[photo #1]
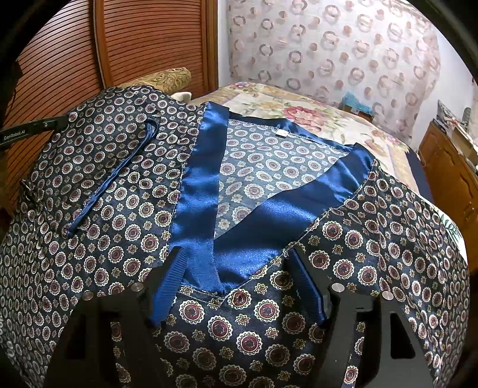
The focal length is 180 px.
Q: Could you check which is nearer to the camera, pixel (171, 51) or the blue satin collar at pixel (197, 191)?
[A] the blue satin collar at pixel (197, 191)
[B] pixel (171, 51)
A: [A]
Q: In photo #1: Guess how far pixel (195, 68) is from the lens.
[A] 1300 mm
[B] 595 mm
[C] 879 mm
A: [C]
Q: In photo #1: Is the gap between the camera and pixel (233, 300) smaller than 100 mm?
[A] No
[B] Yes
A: [B]
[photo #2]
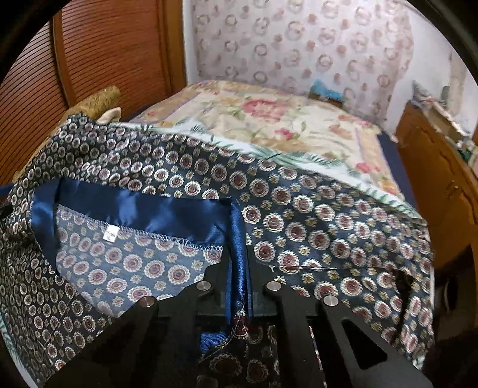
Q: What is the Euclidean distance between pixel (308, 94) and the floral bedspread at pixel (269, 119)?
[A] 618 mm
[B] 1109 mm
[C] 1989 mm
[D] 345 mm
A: [B]
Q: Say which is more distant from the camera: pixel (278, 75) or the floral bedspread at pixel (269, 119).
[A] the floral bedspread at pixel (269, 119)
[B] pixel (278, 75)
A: [B]
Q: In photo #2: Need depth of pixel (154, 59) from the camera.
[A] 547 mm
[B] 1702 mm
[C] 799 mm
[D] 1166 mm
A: [C]
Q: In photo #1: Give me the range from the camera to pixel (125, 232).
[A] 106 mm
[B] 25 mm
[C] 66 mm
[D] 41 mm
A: [A]
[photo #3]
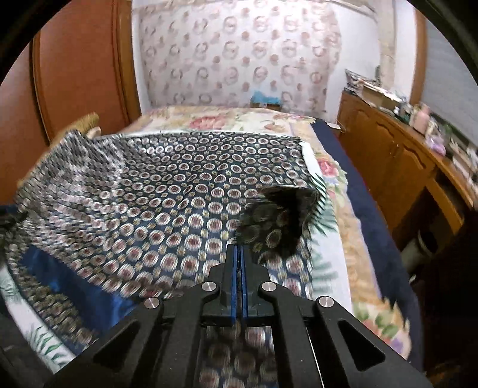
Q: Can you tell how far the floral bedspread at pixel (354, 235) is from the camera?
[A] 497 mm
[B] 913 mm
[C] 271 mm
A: [A]
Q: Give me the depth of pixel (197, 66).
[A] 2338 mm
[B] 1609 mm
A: [B]
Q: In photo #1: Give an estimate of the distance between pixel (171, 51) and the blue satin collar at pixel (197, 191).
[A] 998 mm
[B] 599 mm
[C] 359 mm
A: [A]
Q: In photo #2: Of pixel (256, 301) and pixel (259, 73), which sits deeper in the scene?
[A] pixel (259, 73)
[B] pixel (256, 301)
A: [A]
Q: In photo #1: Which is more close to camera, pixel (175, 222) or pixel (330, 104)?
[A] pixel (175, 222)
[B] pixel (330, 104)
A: [A]
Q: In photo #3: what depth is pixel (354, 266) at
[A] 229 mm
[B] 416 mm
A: [B]
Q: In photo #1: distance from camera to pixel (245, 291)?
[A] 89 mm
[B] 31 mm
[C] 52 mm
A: [A]
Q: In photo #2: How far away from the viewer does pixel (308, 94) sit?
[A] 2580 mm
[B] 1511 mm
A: [B]
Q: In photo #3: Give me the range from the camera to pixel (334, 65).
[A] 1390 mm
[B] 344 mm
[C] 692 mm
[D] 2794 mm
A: [A]
